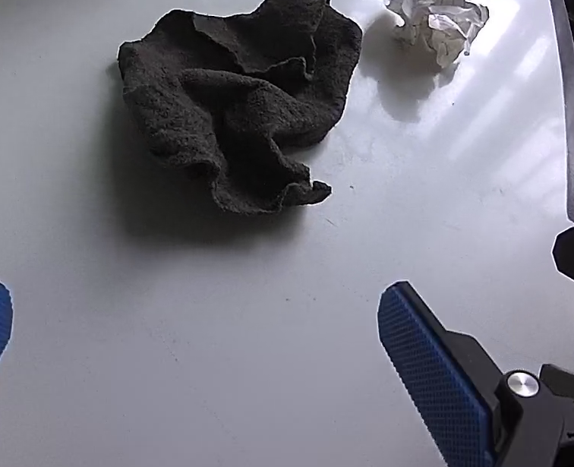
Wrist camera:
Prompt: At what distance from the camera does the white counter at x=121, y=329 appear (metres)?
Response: 0.178

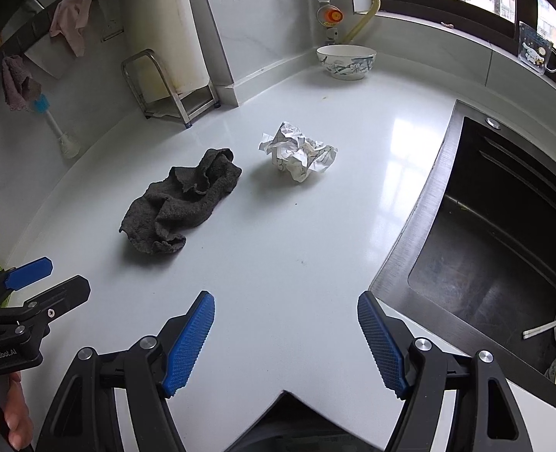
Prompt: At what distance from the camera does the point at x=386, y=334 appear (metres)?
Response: 0.076

